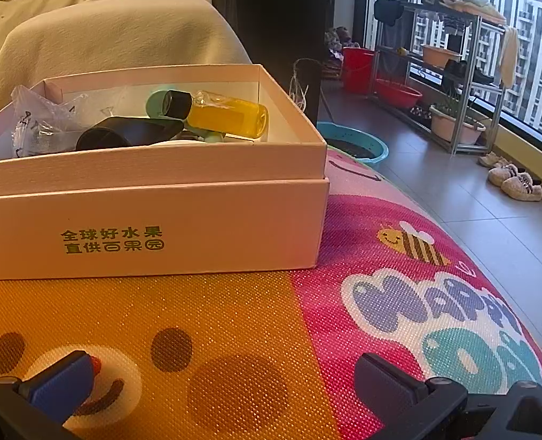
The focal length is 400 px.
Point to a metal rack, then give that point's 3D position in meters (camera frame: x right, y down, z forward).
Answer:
(465, 100), at (1.010, -0.631, 1.810)

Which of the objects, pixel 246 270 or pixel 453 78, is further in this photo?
pixel 453 78

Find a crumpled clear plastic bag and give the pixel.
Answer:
(37, 124)

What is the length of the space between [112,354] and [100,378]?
0.53 inches

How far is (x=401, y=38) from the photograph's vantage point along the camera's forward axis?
2.449 metres

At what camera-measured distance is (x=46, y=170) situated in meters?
0.153

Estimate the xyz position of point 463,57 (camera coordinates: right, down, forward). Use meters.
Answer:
(1.129, -0.957, 1.979)

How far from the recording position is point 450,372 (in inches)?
6.09

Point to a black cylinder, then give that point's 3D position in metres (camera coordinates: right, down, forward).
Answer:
(127, 135), at (-0.089, -0.055, 0.237)

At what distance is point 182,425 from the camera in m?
0.126

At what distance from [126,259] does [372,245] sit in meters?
0.139

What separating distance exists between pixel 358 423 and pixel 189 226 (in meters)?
0.112

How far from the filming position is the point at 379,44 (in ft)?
8.510

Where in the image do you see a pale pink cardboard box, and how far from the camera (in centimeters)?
(133, 234), 17.6 centimeters

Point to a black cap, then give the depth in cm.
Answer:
(177, 105), 27.9 cm

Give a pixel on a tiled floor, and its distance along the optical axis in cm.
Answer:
[512, 244], 128.4 cm

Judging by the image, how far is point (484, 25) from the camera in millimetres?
1654

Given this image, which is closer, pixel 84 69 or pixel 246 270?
pixel 246 270

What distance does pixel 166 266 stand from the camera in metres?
0.189

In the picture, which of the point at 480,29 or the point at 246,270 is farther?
the point at 480,29

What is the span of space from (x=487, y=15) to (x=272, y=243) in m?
2.087

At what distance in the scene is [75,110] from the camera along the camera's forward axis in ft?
1.041

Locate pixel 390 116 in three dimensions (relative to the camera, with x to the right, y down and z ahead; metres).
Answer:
(0.758, -0.661, 2.381)
